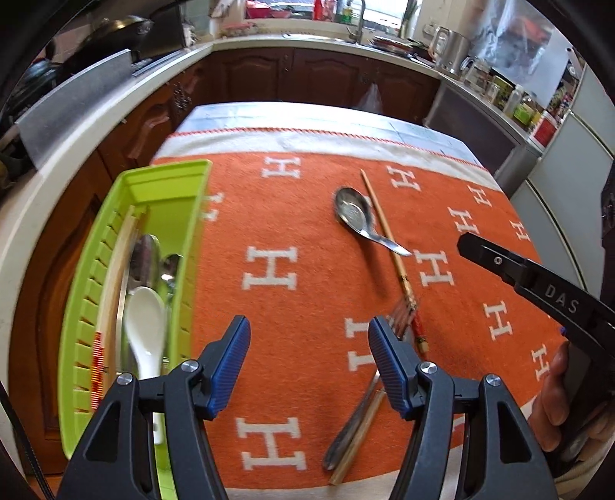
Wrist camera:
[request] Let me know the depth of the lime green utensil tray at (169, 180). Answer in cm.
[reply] 22.3cm
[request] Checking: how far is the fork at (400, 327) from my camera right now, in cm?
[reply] 19.2cm
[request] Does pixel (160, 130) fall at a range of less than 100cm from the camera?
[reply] yes
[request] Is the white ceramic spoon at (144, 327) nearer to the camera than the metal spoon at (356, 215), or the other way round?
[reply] the white ceramic spoon
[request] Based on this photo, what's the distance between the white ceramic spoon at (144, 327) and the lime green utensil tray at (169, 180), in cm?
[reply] 16.2cm
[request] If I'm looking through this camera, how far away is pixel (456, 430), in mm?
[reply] 141mm
